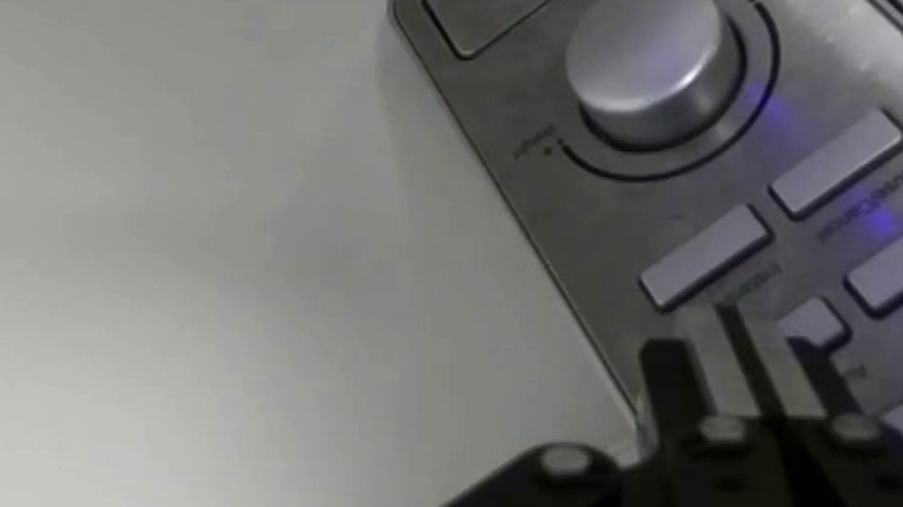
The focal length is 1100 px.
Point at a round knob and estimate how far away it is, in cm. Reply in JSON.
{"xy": [646, 58], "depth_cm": 20.0}
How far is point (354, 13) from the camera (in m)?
0.274
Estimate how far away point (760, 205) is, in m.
0.188
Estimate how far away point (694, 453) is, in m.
0.120
